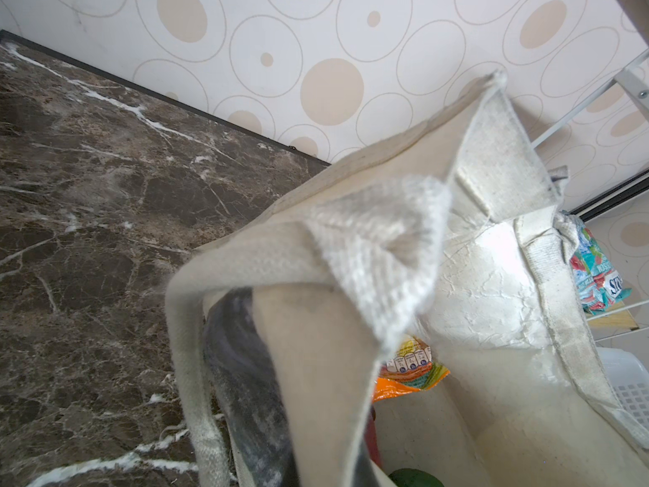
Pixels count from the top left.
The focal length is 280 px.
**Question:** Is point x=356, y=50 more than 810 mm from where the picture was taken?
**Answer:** No

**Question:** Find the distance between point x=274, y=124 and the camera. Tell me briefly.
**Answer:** Point x=274, y=124 sits 489 mm from the camera.

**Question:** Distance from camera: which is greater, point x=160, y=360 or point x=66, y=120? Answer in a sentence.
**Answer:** Comparing point x=160, y=360 with point x=66, y=120, the object at greater depth is point x=66, y=120.

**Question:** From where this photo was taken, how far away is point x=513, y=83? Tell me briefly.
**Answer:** By my estimate, point x=513, y=83 is 473 mm from the camera.

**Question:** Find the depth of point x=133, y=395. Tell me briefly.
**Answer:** Point x=133, y=395 has a depth from the camera of 232 mm.

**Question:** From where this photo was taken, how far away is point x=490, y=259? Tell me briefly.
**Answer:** The z-distance from the camera to point x=490, y=259 is 206 mm.

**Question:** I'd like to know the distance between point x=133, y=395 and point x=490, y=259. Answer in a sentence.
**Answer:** A string stretched from point x=133, y=395 to point x=490, y=259 would measure 300 mm.

